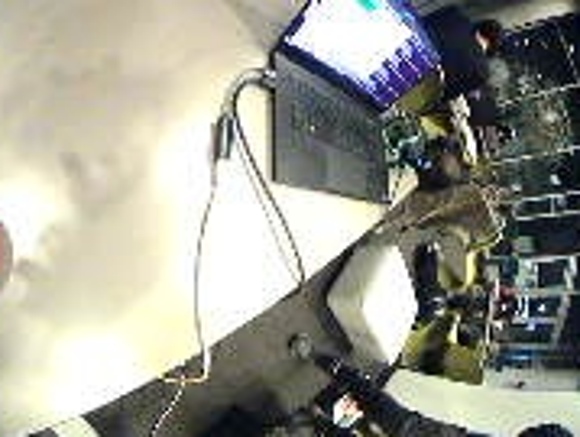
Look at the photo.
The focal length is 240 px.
### Estimate the distance from the camera to the surface at <393, 315>.
The camera is separated from the surface at <393, 315> by 1.334 m.

### I'm trying to figure out how much farther back the surface at <286, 322> is than the surface at <127, 302>. Any idea?
The range offset of the surface at <286, 322> beyond the surface at <127, 302> is 0.980 m.

### Measure how far the surface at <286, 322> and the surface at <127, 302> are from each other.
Going straight from the surface at <286, 322> to the surface at <127, 302> covers 1.085 m.

### Estimate depth: the surface at <144, 396>.
The depth at the surface at <144, 396> is 0.696 m.

### What's the distance from my viewpoint to the surface at <280, 419>?
Seen from the camera, the surface at <280, 419> lies at a depth of 1.120 m.

